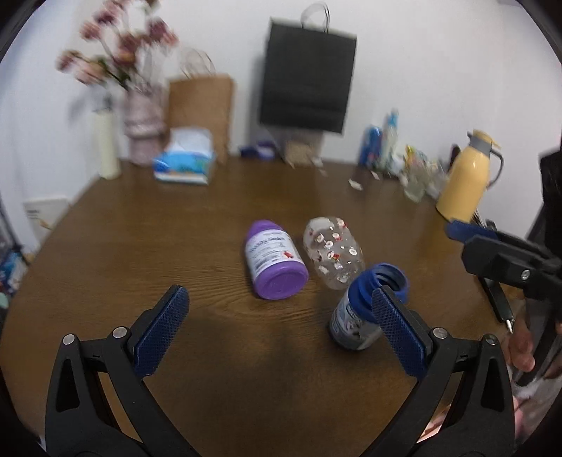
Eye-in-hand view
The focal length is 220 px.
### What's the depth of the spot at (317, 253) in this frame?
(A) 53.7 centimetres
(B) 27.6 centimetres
(B)

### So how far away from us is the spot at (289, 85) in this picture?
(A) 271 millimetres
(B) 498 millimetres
(B)

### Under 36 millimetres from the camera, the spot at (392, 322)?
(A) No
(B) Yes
(A)

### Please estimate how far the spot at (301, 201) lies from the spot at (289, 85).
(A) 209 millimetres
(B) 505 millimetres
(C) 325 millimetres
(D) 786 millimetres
(C)

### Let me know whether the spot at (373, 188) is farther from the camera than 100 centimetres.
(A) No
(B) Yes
(A)

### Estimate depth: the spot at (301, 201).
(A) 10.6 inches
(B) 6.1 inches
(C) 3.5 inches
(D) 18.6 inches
(D)

